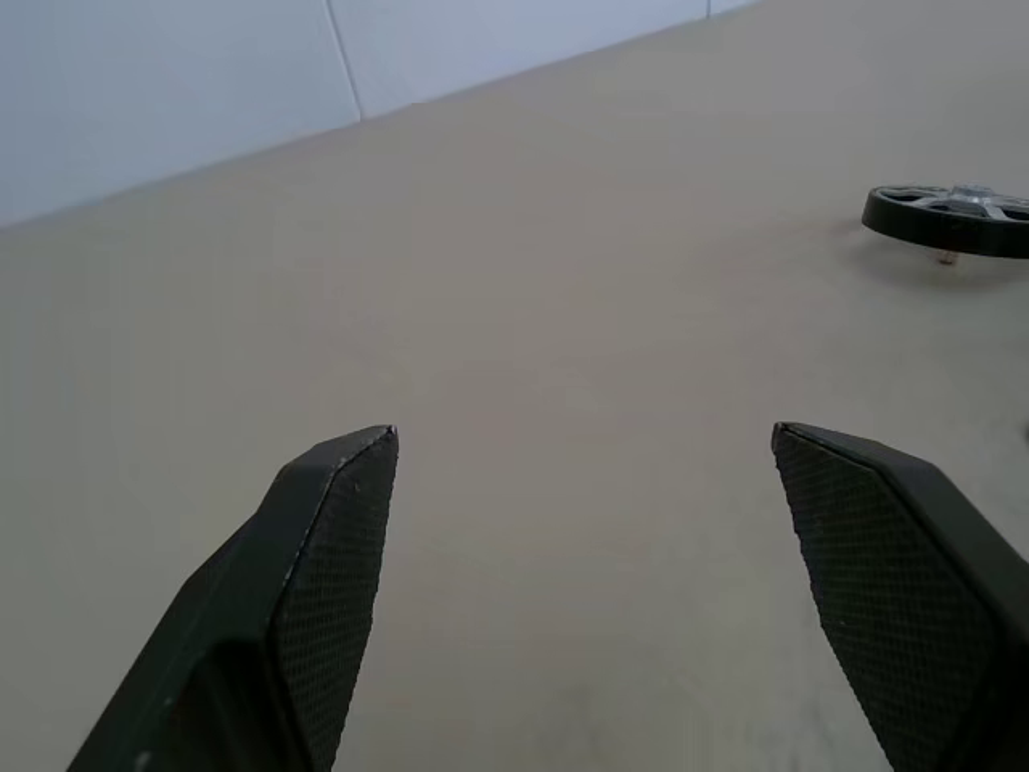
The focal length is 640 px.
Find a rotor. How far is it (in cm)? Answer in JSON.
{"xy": [947, 219], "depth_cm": 24.4}
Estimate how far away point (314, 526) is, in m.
0.07
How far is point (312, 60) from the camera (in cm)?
54.3
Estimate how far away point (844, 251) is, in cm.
28.8
